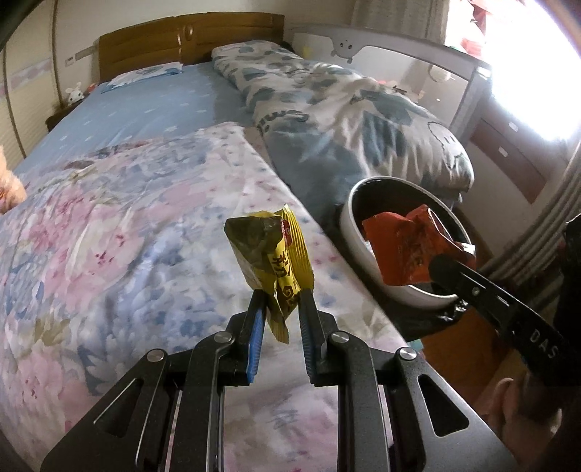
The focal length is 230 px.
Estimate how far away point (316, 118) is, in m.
0.390
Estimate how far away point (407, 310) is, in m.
0.198
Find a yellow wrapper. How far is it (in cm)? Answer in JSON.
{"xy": [267, 241], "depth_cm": 10.8}
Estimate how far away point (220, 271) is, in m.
0.199
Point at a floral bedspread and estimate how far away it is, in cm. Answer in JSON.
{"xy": [118, 263], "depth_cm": 18.9}
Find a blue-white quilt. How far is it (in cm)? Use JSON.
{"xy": [333, 128], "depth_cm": 38.1}
